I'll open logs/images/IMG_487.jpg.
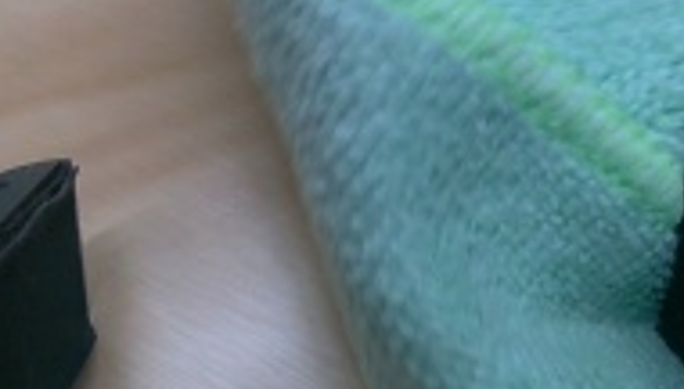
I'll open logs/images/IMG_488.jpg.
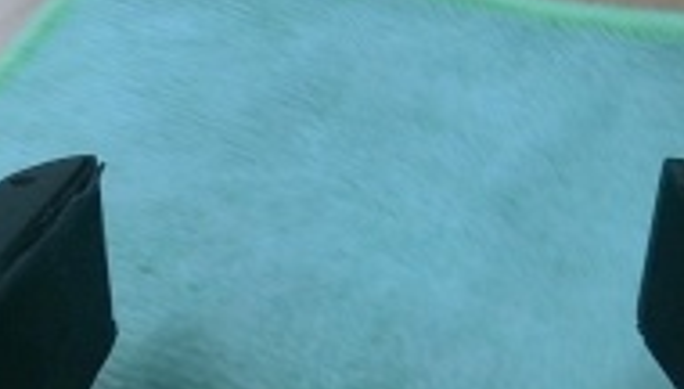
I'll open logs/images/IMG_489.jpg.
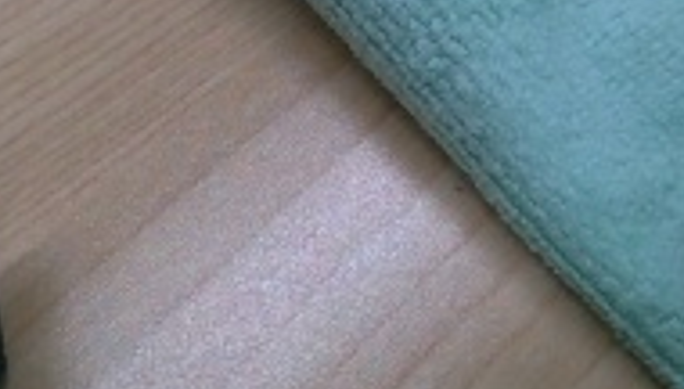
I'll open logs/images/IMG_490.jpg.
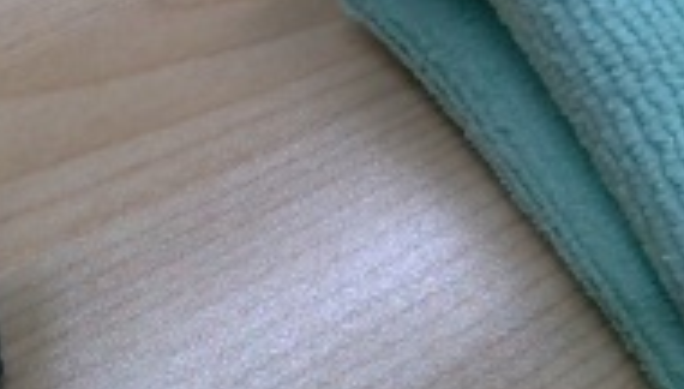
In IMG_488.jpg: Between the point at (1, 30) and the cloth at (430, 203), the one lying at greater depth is the point at (1, 30).
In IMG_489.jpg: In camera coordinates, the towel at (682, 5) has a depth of 105 mm.
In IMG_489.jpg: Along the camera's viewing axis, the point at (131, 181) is 105 mm out.
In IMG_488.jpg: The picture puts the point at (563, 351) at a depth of 126 mm.
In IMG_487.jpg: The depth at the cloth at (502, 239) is 92 mm.
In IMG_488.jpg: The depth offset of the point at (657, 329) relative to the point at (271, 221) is -47 mm.
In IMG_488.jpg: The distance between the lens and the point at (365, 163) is 160 mm.
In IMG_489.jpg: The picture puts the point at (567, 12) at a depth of 102 mm.
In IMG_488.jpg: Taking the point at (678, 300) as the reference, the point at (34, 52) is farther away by 77 mm.
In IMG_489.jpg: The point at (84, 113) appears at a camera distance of 109 mm.
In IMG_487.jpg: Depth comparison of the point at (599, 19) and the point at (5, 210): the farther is the point at (599, 19).
